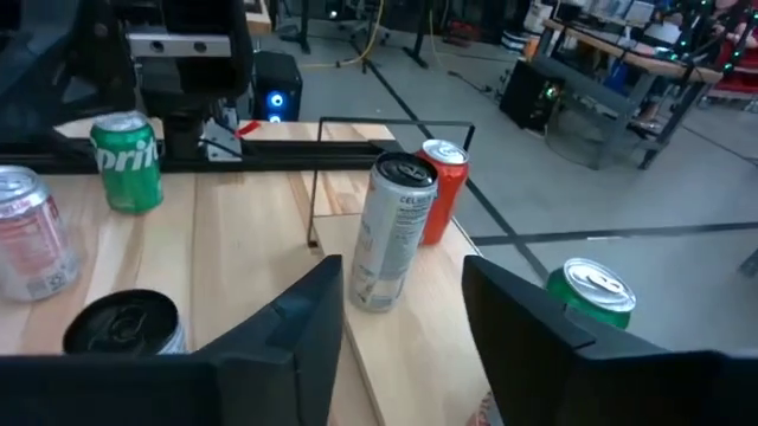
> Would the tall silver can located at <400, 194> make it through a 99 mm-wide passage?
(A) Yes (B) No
A
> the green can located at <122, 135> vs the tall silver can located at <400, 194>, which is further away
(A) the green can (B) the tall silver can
A
